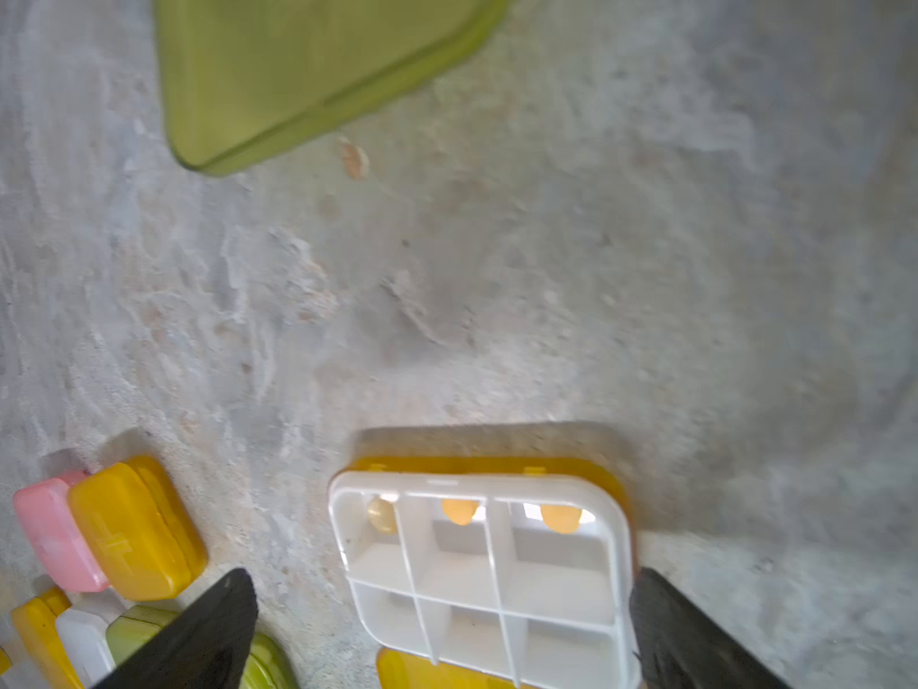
the yellow-green lid at column 275, row 70 alignment move from the tool axis (inches; count left and down as positive)	(+1.9, -4.3)
